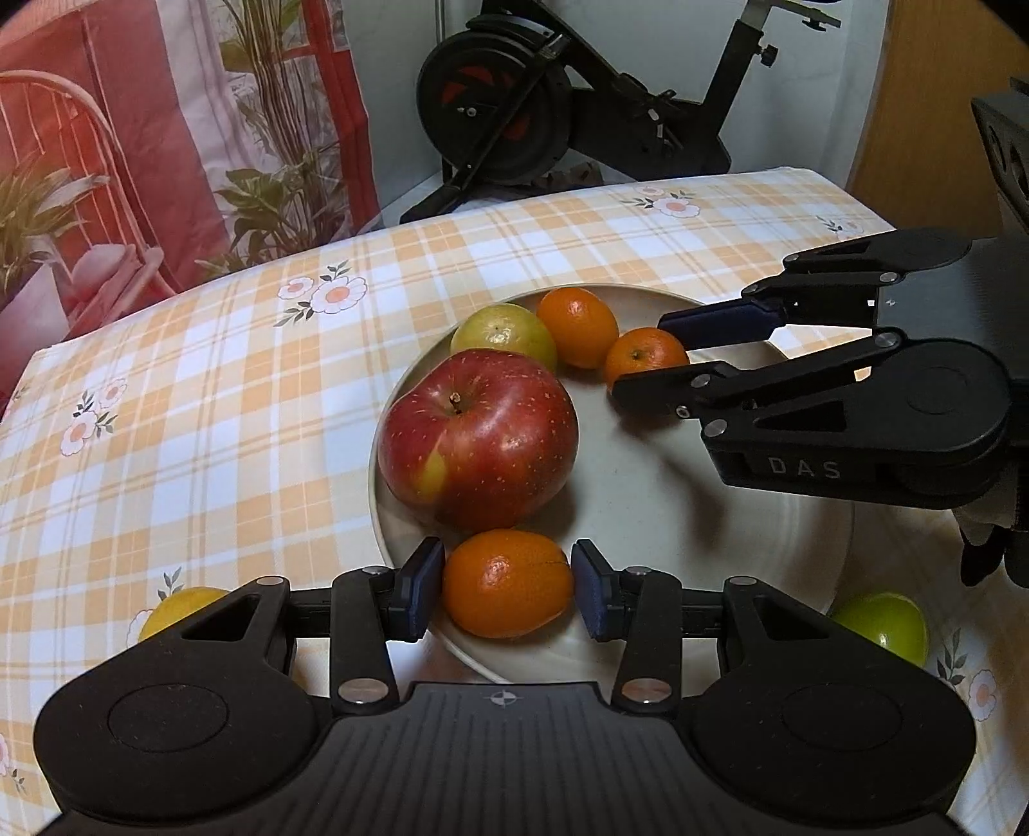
In this frame rotated by 180 degrees, is the yellow-green fruit at pixel (162, 613) to the left or right of the red apple?
a. right
b. left
Answer:
a
If the photo is rotated 180 degrees, on which side of the yellow-green fruit at pixel (162, 613) does the red apple appear, left or right?
a. left
b. right
Answer:
a
Turn the image a quarter turn anticlockwise: which of the green fruit at pixel (505, 326) or the yellow-green fruit at pixel (162, 613) is then nearer the left-hand edge?
a. the yellow-green fruit
b. the green fruit
Answer:
b
